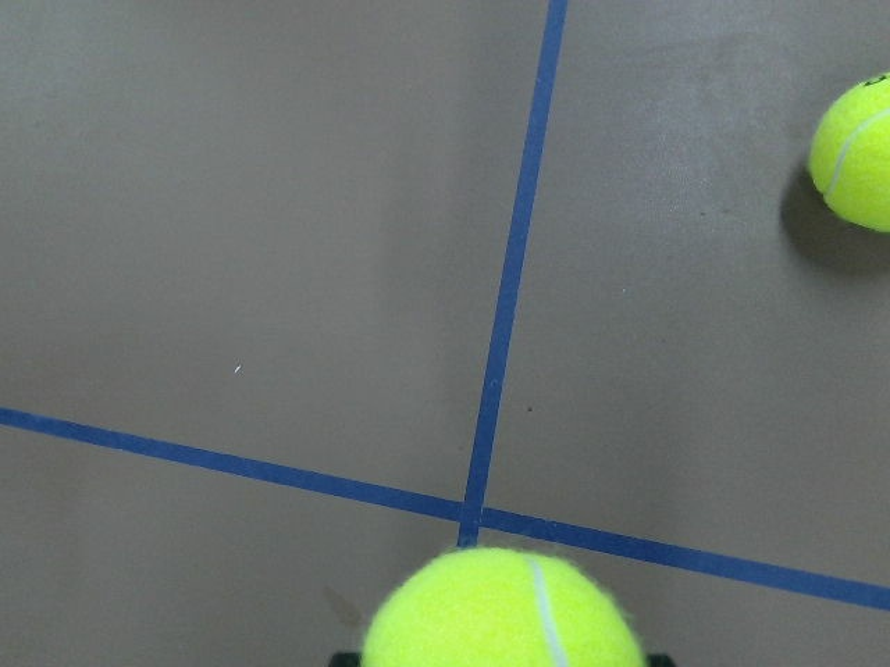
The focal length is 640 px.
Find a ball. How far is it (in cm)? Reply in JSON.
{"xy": [851, 142], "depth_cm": 26.5}
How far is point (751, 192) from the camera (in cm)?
31.9
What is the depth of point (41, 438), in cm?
38.8
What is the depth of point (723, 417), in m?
0.309
